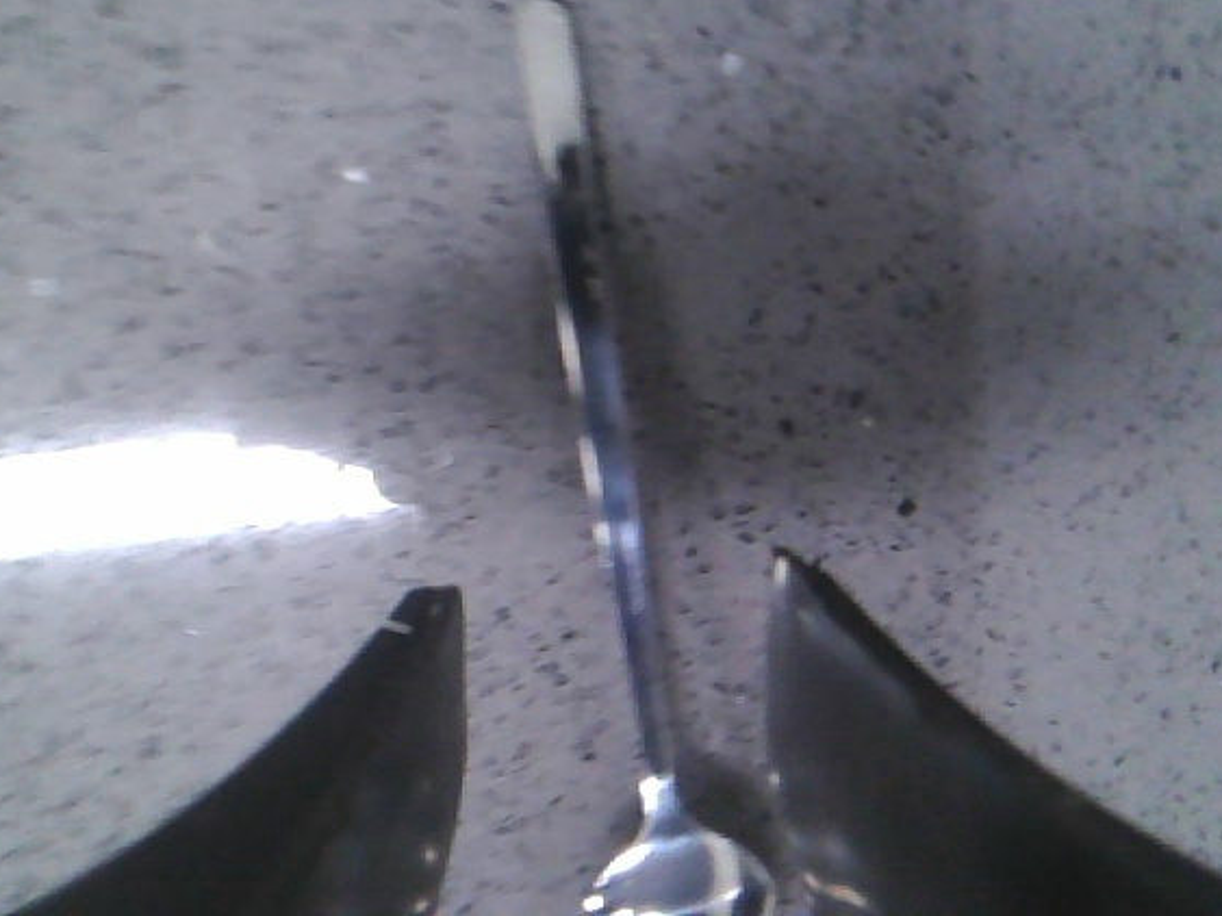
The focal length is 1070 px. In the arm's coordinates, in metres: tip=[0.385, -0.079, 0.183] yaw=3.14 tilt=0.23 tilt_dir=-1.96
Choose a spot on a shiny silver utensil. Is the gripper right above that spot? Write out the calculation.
Shiny silver utensil: pixel (680, 871)
Going straight down, the gripper lands at: (590, 496)
Error right in the image ≈ 0.014 m
Error up in the image ≈ -0.073 m
Image right, in the arm's axes = (cos(yaw), sin(yaw)) = (cos(3.14), sin(3.14)) = (-1.000, 0.002)
Image up, in the arm's axes = (-sin(yaw), cos(yaw)) = (-0.002, -1.000)
Move = error right · image right + error up · image up = 0.014 · (-1.000, 0.002) + (-0.073) · (-0.002, -1.000) = (-0.014, 0.073) m
Target = tip + move = (0.385, -0.079) + (-0.014, 0.073) = (0.371, -0.006) m
Length of the move = √((-0.014)² + 0.073²) = 0.074 m
Lined up (within 0.02 m)? 0.074 ≥ 0.02, so no
